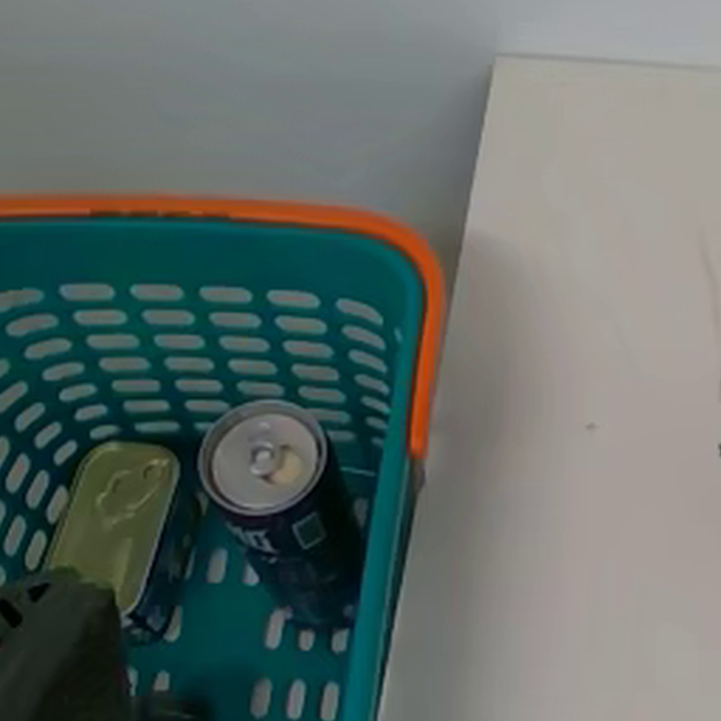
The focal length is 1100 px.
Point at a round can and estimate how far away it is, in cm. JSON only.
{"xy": [271, 474], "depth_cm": 46.4}
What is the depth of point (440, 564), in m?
0.457
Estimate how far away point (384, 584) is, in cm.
38.3
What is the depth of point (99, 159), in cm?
68.6
